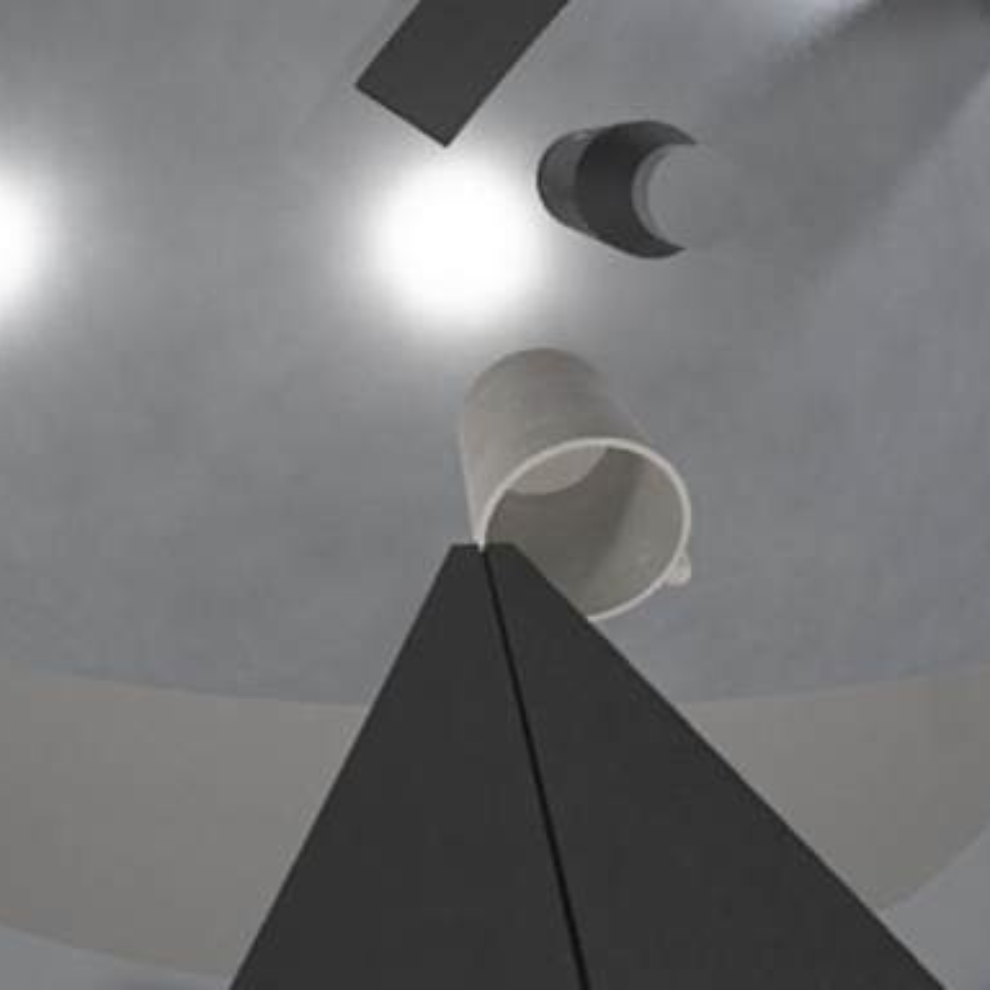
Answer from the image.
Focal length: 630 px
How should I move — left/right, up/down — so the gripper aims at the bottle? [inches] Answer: Translate 2.1 inches to the right and 2.2 inches up.
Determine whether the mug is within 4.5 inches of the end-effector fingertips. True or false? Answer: false
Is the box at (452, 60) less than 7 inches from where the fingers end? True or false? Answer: false
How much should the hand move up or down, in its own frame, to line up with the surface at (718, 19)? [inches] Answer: The surface at (718, 19) is 5.7 inches up.
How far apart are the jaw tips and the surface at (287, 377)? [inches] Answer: The surface at (287, 377) is 8.9 inches away.
